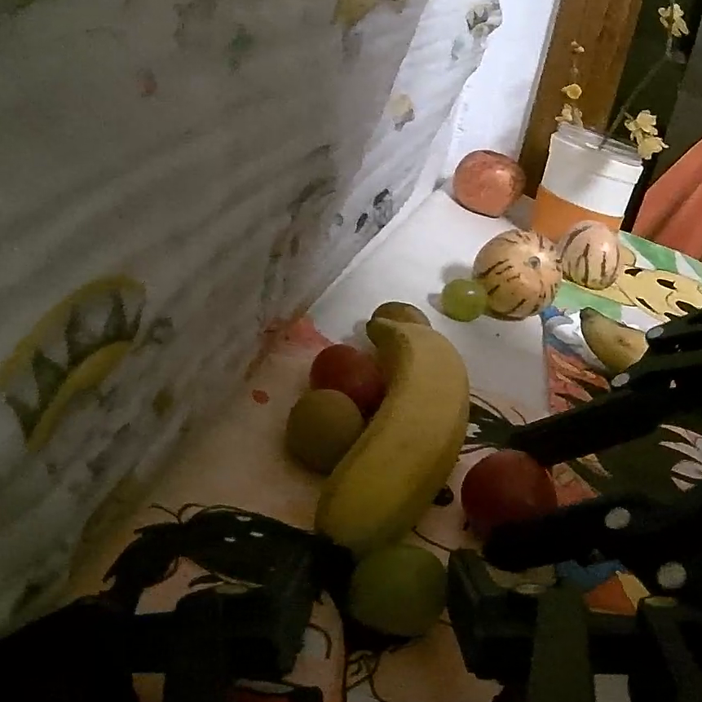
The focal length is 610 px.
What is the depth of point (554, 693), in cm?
7.0
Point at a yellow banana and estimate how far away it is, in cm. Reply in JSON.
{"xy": [384, 484], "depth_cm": 17.2}
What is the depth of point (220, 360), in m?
0.158
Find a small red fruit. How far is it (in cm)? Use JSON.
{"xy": [506, 487], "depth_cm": 19.0}
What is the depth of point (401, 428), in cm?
19.0
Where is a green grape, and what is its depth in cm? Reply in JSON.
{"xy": [461, 296], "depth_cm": 32.8}
